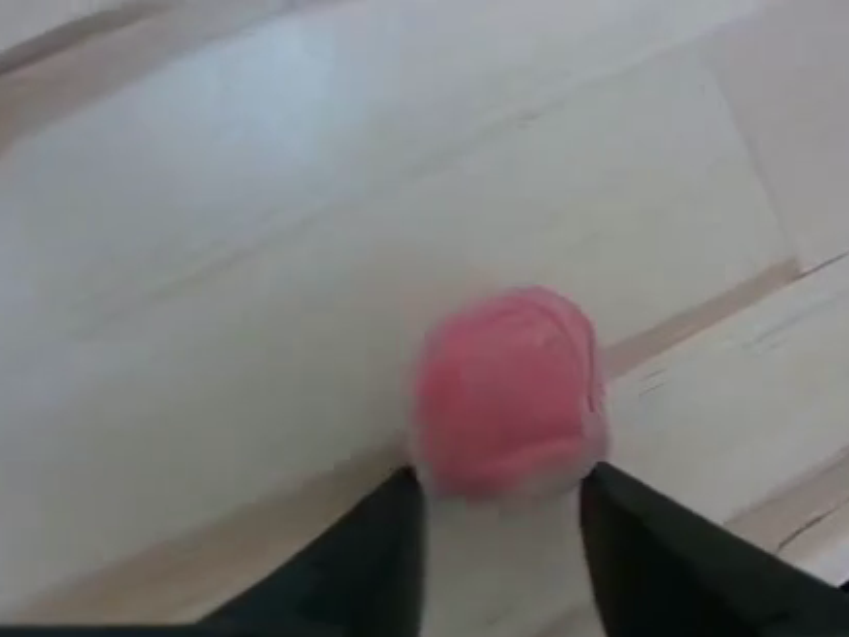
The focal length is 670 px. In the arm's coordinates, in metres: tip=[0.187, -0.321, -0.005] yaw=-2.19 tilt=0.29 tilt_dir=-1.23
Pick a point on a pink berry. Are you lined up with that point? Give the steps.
Pink berry: at (507, 392)
Spot straight below the gripper: (501, 494)
Gap right in the picture: about 0.001 m
Gap up in the picture: about 0.017 m
Picture right, in the arm's axes = (cos(yaw), sin(yaw)) = (cos(-2.19), sin(-2.19)) = (-0.580, -0.814)
Picture up, in the arm's axes = (-sin(yaw), cos(yaw)) = (0.814, -0.580)
Move = gap right * picture right + gap up * picture up = 0.001 * (-0.580, -0.814) + 0.017 * (0.814, -0.580) = (0.013, -0.011) m
New position = tip + move = (0.187, -0.321) + (0.013, -0.011) = (0.200, -0.332) m
Distance to move = sqrt(0.013^2 + (-0.011)^2) = 0.017 m
Lined up (within 0.02 m)? 0.017 < 0.02, so yes
